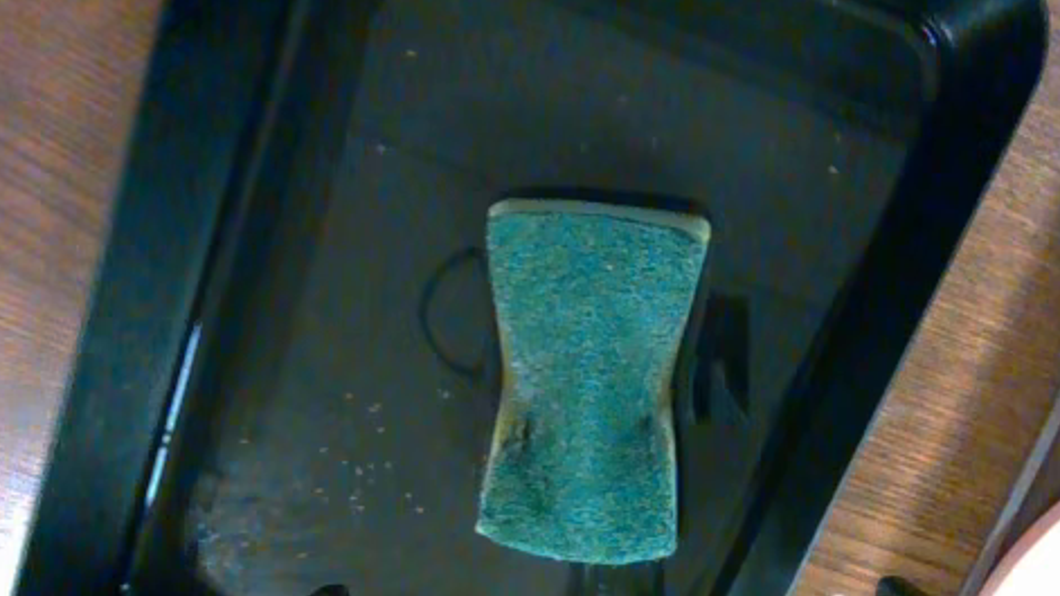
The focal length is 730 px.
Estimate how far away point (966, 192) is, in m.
0.169
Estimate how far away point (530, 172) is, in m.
0.207
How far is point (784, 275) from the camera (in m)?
0.209
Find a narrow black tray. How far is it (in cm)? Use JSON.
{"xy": [784, 91], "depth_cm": 20.0}
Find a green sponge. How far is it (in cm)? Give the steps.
Location: (595, 264)
Edge pixels: (562, 558), (601, 205)
Size in the image = √((601 − 562)² + (558 − 205)²) = 355 px
Real size ≈ 9.3 cm
Depth = focal length × real size ÷ size in the image = 730 × 9.3 ÷ 355 = 19.1 cm
